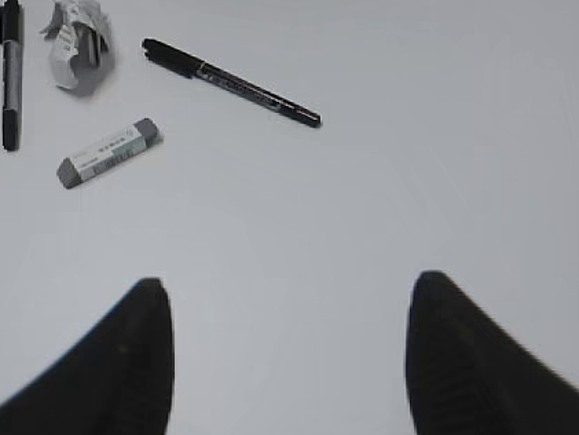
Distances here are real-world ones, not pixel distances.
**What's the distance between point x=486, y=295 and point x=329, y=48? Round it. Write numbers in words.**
twenty centimetres

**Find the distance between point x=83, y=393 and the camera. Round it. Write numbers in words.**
eight centimetres

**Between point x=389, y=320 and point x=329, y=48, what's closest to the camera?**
point x=389, y=320

